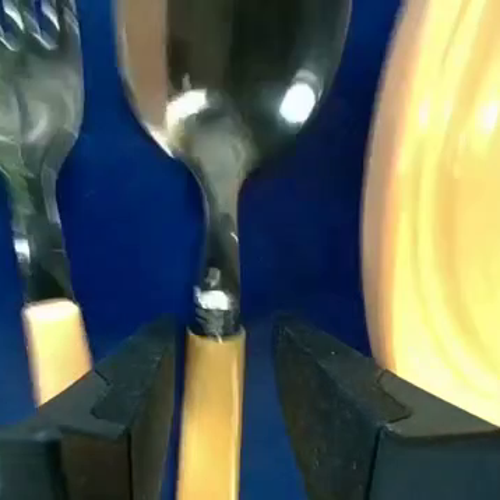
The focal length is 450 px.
**Question:** Gripper-to-fork seen at (24, 168) alignment offset, please. Answer in mm. Reply in plain English.
**Answer:** Move 42 millimetres left and 41 millimetres up.

**Question:** How far do the arm's fingertips sit from the spoon seen at (219, 127)? Answer in mm. Reply in plain English.
**Answer:** Approximately 48 millimetres.

